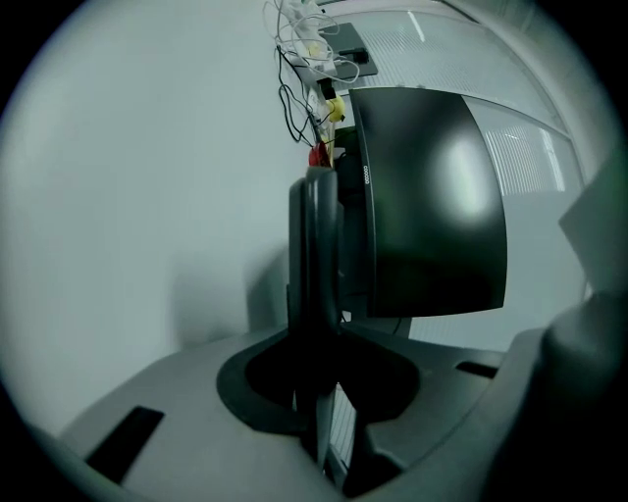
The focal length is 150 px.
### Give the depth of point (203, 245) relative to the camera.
about 0.089 meters

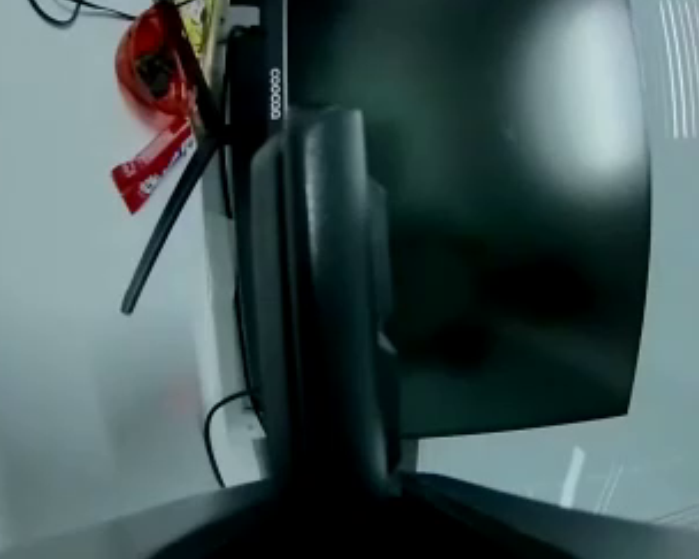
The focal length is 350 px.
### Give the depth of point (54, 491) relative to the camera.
about 0.146 meters

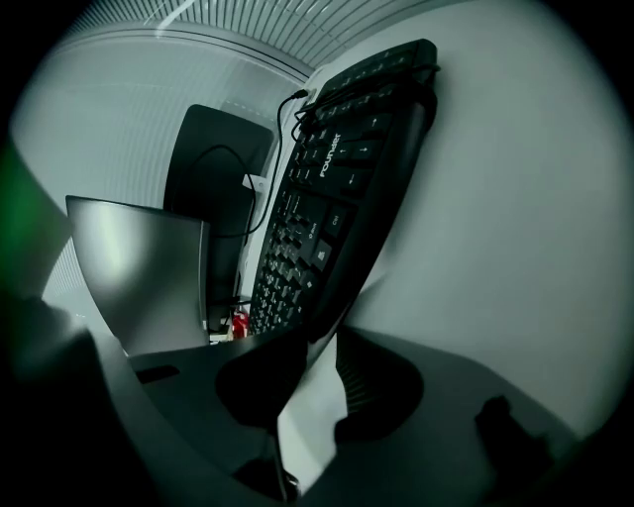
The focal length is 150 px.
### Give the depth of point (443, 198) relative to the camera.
about 0.065 meters

